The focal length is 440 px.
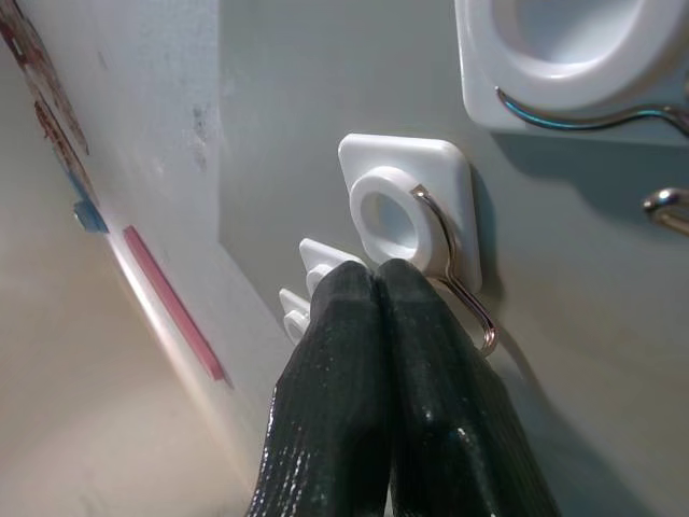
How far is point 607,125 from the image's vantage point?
60mm

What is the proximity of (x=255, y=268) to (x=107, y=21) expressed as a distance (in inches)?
7.29

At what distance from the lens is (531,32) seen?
63mm

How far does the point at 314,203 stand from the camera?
0.15 metres

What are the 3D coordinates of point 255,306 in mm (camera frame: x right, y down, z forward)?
(-59, 34, 286)

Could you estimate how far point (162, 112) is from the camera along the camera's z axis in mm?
264

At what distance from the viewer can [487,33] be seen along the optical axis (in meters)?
0.07

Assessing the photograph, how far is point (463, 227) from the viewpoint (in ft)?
0.32

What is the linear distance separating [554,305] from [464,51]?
5.3 centimetres

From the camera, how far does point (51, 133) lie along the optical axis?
0.86 metres

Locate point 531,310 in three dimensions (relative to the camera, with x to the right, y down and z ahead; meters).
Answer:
(0.041, 0.012, 0.095)

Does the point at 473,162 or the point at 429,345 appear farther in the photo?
the point at 473,162

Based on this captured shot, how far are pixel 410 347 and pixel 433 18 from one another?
0.06 m

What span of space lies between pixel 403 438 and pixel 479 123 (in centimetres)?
5.5

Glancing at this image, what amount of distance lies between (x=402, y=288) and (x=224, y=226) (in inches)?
7.84

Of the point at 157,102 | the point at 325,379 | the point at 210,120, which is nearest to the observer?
the point at 325,379

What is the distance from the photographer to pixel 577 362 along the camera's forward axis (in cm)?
9.1

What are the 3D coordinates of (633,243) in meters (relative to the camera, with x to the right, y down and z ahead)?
(0.047, -0.002, 0.071)

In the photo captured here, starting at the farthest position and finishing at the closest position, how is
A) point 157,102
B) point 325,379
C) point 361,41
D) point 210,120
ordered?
point 157,102 → point 210,120 → point 361,41 → point 325,379

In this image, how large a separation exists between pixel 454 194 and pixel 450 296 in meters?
0.03

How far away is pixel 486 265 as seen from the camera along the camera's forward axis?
0.10 metres

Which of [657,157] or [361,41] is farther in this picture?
[361,41]

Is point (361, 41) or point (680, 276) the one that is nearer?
point (680, 276)
